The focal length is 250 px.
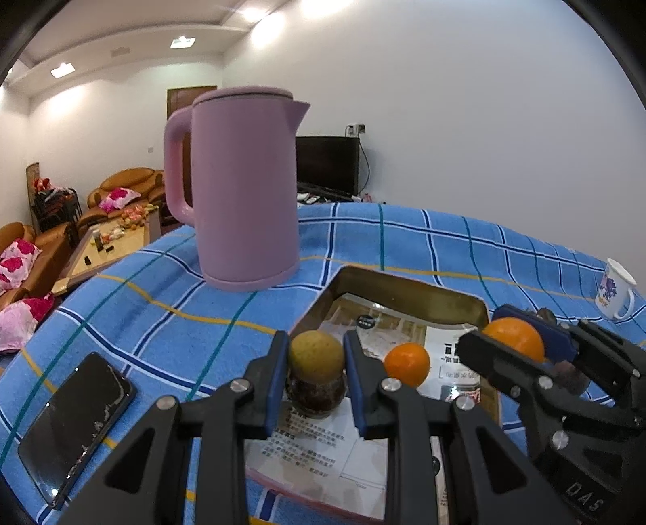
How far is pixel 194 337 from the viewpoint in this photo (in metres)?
0.207

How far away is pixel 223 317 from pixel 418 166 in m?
1.567

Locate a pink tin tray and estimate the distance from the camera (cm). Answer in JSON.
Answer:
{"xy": [420, 283], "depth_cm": 21.6}

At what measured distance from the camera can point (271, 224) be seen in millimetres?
264

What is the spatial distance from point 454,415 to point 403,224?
34.3 cm

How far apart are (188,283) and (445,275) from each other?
0.347 m

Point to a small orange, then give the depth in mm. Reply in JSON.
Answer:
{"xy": [407, 364], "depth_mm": 155}

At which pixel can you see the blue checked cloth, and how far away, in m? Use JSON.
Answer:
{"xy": [141, 307], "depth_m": 0.220}

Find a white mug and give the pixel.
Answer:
[616,289]

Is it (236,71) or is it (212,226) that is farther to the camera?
(236,71)

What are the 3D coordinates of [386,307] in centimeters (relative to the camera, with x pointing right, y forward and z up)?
(7.4, 24.9, -3.2)

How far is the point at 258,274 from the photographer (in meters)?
0.278

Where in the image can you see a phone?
(77, 424)

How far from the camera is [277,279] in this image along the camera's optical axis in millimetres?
294

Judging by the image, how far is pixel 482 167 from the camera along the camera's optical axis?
1068mm

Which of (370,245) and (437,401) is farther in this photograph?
(370,245)

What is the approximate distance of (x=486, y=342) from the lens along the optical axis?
0.278 ft

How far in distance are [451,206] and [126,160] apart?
166.39 inches

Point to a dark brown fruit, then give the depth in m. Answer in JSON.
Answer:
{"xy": [316, 394], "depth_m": 0.131}

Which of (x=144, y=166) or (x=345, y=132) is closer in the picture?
(x=345, y=132)

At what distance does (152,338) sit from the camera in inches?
7.63

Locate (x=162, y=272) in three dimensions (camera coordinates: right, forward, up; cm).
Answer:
(-19.6, 27.0, 0.5)

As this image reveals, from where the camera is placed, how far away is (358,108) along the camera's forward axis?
5.043 ft
